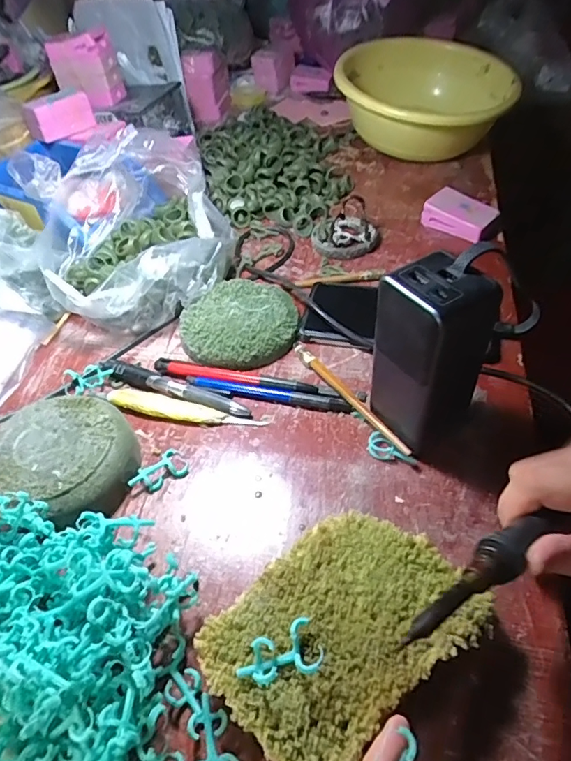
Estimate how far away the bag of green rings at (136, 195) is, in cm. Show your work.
Edge pixels: (131, 126), (131, 334)
True size ~ 20.3 cm
Size in pixels = 334 - 126 = 208 px
Focal length ~ 500 px
Distance from the camera = focal length * true size / size in pixels = 500 * 20.3 / 208 = 48.8 cm
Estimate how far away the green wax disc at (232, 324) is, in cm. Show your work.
Edge pixels: (179, 323), (299, 323)
True size ~ 10.8 cm
Size in pixels = 299 - 179 = 120 px
Distance from the camera = focal length * true size / size in pixels = 500 * 10.8 / 120 = 45.0 cm
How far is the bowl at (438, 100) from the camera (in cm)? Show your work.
Edge pixels: (334, 83), (521, 83)
True size ~ 25.3 cm
Size in pixels = 521 - 334 = 187 px
Distance from the camera = focal length * true size / size in pixels = 500 * 25.3 / 187 = 67.6 cm
